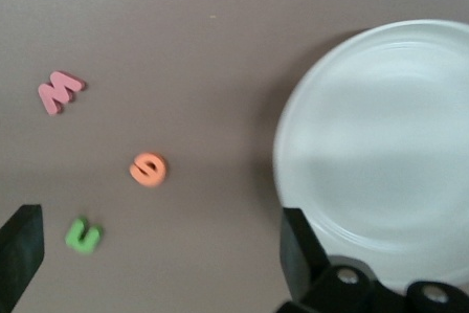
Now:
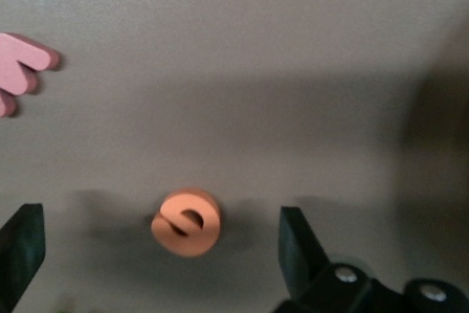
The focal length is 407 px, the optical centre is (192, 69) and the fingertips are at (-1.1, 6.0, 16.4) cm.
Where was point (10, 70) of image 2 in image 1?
[60, 90]
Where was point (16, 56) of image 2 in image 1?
[63, 83]
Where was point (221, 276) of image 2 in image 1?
[166, 195]
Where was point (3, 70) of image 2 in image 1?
[56, 90]
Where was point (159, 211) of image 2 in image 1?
[134, 162]
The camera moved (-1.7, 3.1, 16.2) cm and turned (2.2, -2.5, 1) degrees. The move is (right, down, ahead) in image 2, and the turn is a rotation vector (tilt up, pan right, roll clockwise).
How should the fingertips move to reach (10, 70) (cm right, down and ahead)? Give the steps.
Same point in image 1: (60, 90)
Lens distortion: small
Without the rotation = (60, 90) rotated by (-2.2, 2.5, -1) degrees = (80, 107)
Shift in x = 80 - 10 = 70 px
Pixels from centre = 80 - 192 = -112 px
Depth = (focal length × move right - pixels from centre × move ahead) / shift = (407 × (-1.7) - (-112) × 16.2) / 70 = (-691.9 - (-1814.4)) / 70 = 1122.5 / 70 = 16.0 cm
Right of the camera = (x - centre x) × depth / focal length = (10 - 192) × 16.0 / 407 = -7.2 cm
Down from the camera = (y - centre y) × depth / focal length = (70 - 69) × 16.0 / 407 = 0.0 cm
Offset = (right, down, depth) - fingertips = (-7.2, 0.0, 16.0) - (-1.1, 6.0, 16.4) = (-6.1, -6.0, -0.4) cm
Between the fingers? no
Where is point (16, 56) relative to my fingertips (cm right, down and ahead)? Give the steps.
Same point in image 1: (63, 83)
Lens distortion: small
Without the rotation = (63, 83) rotated by (-2.2, 2.5, -1) degrees = (82, 100)
Shift in x = 82 - 16 = 66 px
Pixels from centre = 82 - 192 = -110 px
Depth = (focal length × move right - pixels from centre × move ahead) / shift = (407 × (-1.7) - (-110) × 16.2) / 66 = (-691.9 - (-1782)) / 66 = 1090.1 / 66 = 16.5 cm
Right of the camera = (x - centre x) × depth / focal length = (16 - 192) × 16.5 / 407 = -7.1 cm
Down from the camera = (y - centre y) × depth / focal length = (56 - 69) × 16.5 / 407 = -0.5 cm
Offset = (right, down, depth) - fingertips = (-7.1, -0.5, 16.5) - (-1.1, 6.0, 16.4) = (-6.0, -6.5, 0.1) cm
Between the fingers? no
